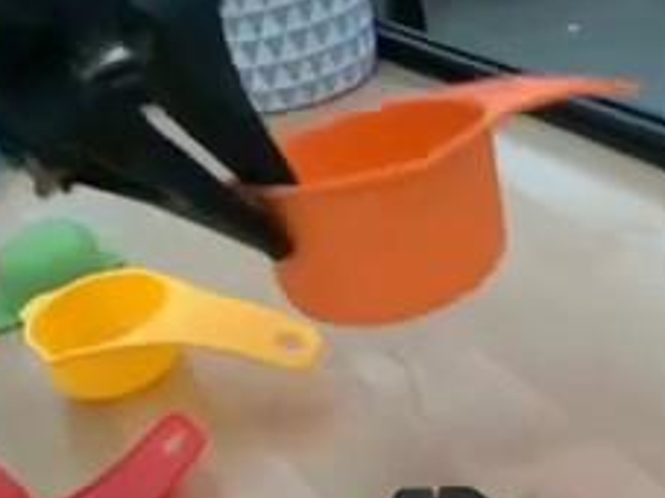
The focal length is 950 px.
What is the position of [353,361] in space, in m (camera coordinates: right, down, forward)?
(0.009, 0.048, 0.395)

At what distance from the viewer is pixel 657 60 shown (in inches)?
111.62

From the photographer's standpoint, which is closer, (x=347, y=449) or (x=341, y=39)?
(x=347, y=449)

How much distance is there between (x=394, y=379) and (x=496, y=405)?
46 millimetres

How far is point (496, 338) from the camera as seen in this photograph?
1.280 ft

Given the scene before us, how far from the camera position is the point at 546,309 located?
1.319 feet

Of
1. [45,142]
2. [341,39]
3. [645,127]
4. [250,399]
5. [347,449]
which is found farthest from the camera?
[341,39]

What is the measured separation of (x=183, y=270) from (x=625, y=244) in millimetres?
220

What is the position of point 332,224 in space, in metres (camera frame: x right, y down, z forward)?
(0.000, -0.007, 0.280)

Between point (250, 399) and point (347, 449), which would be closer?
point (347, 449)

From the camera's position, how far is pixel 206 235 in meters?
0.529

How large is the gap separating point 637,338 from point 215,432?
0.561 feet

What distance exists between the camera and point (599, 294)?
1.323 feet

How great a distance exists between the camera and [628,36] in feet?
10.002

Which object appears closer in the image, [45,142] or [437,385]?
[45,142]

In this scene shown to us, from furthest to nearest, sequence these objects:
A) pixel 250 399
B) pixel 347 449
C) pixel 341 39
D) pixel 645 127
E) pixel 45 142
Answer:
pixel 341 39, pixel 645 127, pixel 250 399, pixel 347 449, pixel 45 142

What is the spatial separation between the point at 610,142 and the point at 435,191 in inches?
10.74

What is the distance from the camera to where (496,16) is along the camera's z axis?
3.476m

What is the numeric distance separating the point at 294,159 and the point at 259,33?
0.338m

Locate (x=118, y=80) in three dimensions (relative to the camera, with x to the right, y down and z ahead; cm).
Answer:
(-5.9, -4.5, 26.7)

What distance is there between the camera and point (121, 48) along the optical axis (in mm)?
267

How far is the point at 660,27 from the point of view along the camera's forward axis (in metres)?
3.066
